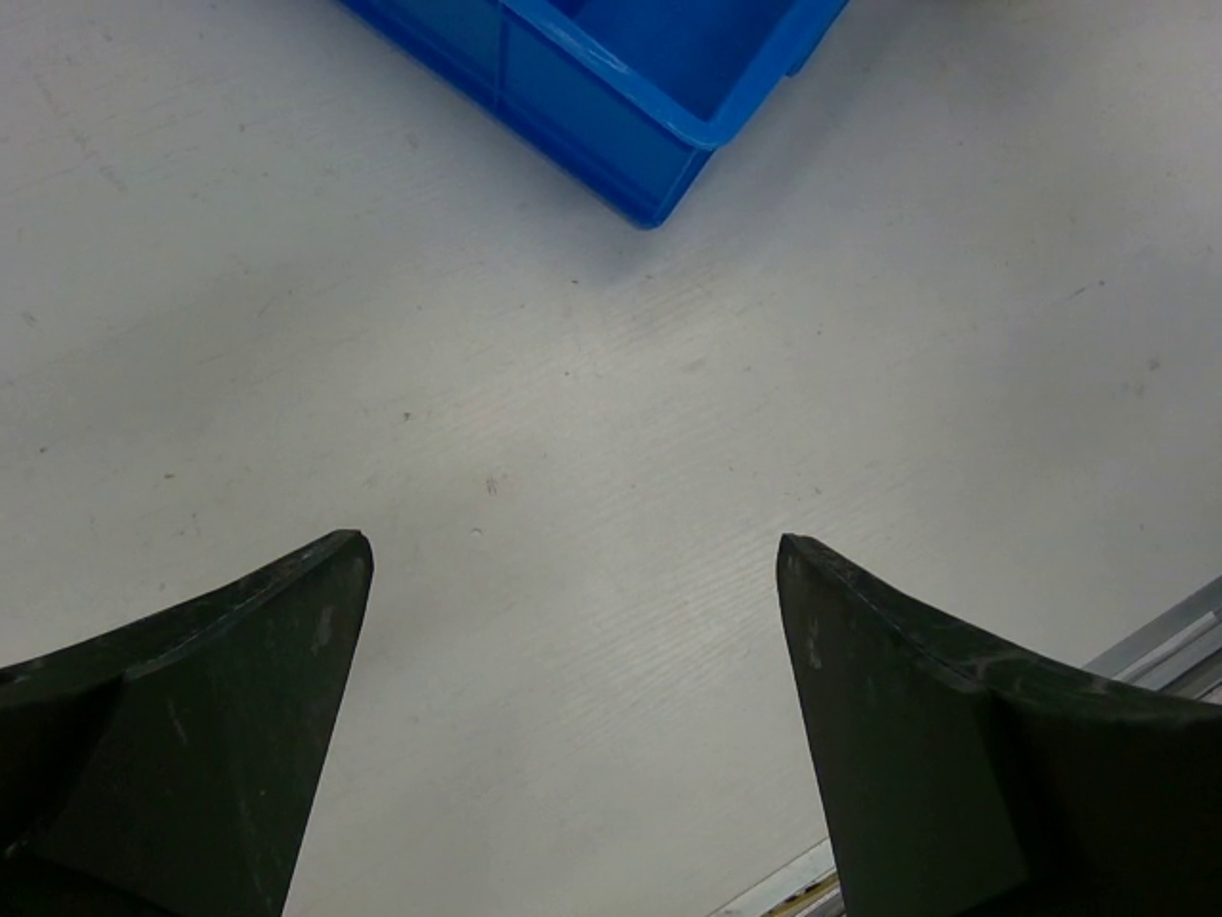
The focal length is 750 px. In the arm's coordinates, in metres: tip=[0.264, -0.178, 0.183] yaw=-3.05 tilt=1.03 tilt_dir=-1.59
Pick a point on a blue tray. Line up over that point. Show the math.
Blue tray: pixel (625, 90)
Going straight down, the gripper lands at: (513, 558)
Error right in the image ≈ 0.027 m
Error up in the image ≈ 0.153 m
Image right, in the arm's axes = (cos(yaw), sin(yaw)) = (cos(-3.05), sin(-3.05)) = (-0.996, -0.091)
Image up, in the arm's axes = (-sin(yaw), cos(yaw)) = (0.091, -0.996)
Move = error right × image right + error up × image up = 0.027 × (-0.996, -0.091) + 0.153 × (0.091, -0.996) = (-0.013, -0.155) m
New position = tip + move = (0.264, -0.178) + (-0.013, -0.155) = (0.251, -0.333) m
Length of the move = √((-0.013)² + (-0.155)²) = 0.156 m
Lined up already (within 0.02 m)? 0.156 ≥ 0.02, so no
